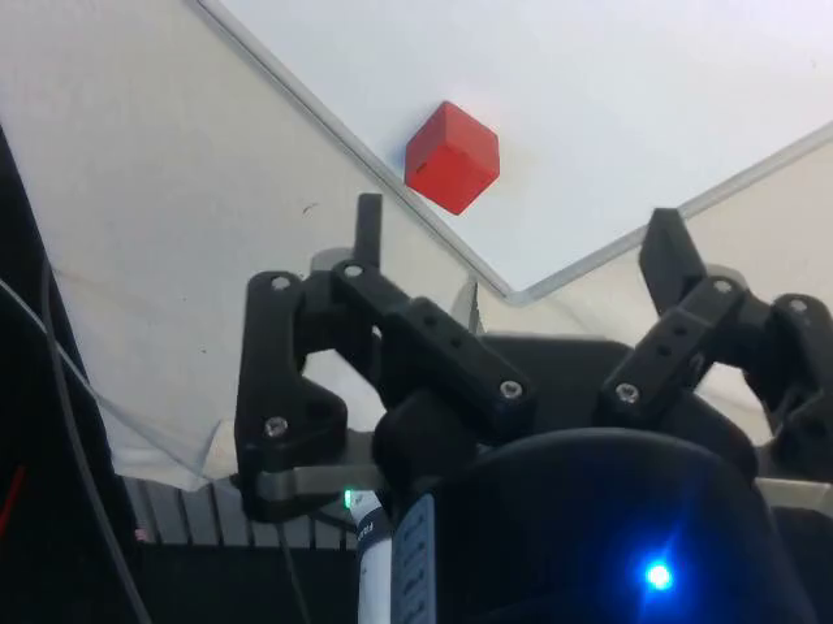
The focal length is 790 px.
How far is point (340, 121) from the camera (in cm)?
58.6
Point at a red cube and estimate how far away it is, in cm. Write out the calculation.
Pixel: (452, 161)
Edge pixels: (426, 197), (478, 122)
Size in the image = √((478 - 426)² + (197 - 122)²) = 91 px
True size ≈ 6.7 cm
Distance from the camera = focal length × true size / size in the image = 790 × 6.7 / 91 = 58.2 cm
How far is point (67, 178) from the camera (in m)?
0.636
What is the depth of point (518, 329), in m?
0.747
